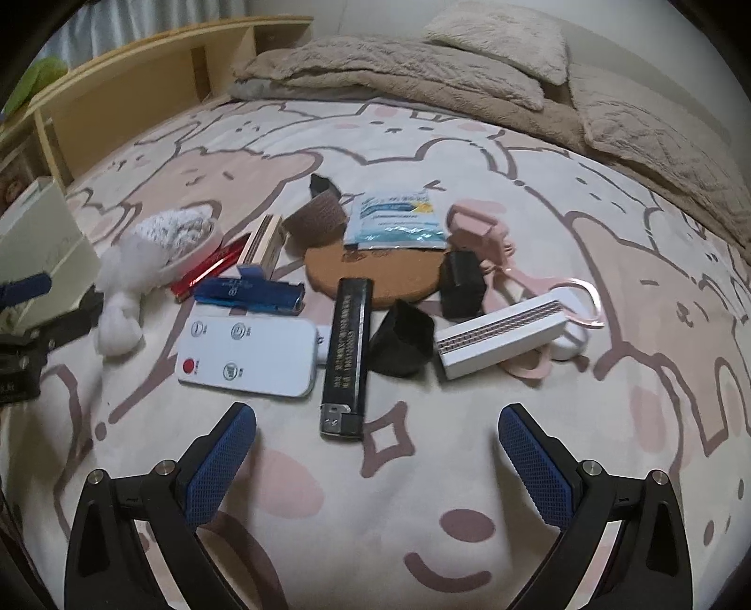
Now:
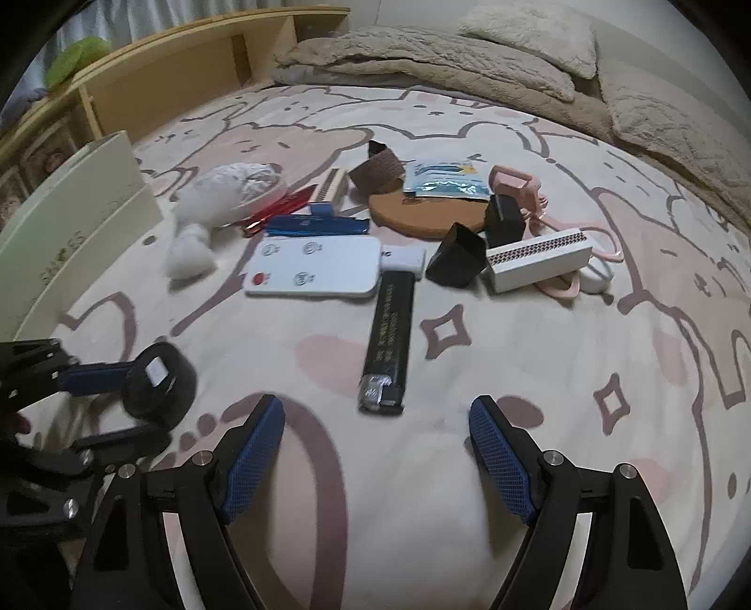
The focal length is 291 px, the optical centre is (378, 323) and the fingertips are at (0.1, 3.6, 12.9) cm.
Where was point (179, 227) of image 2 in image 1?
[107, 295]
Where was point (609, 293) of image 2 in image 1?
[584, 355]
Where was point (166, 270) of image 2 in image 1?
[97, 346]
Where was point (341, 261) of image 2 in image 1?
[270, 352]
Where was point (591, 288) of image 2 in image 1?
[563, 355]
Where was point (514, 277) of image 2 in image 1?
[469, 365]
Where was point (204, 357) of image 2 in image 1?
[142, 456]
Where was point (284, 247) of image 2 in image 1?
[212, 327]
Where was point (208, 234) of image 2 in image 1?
[137, 303]
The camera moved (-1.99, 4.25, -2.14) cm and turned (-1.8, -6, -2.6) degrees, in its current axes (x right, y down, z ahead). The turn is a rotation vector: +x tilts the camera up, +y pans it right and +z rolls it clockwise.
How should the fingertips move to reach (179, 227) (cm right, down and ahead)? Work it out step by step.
Same point in image 1: (107, 295)
Lens distortion: too large to triangulate
Depth by eye ≈ 17.5 cm
Right of the camera ≈ -15.3 cm
Down from the camera ≈ -7.3 cm
From the fingertips = (right, down, depth) - fingertips = (-15.3, -7.3, 17.5) - (0.1, 3.6, 12.9) = (-15.4, -10.9, 4.6) cm
If I closed now, would that point be between the fingertips? no
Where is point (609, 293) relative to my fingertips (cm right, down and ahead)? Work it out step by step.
Same point in image 1: (584, 355)
Lens distortion: too large to triangulate
Depth by eye ≈ 15.2 cm
Right of the camera ≈ 15.8 cm
Down from the camera ≈ -2.0 cm
From the fingertips = (right, down, depth) - fingertips = (15.8, -2.0, 15.2) - (0.1, 3.6, 12.9) = (15.7, -5.6, 2.3) cm
If I closed now, would that point be between the fingertips? no
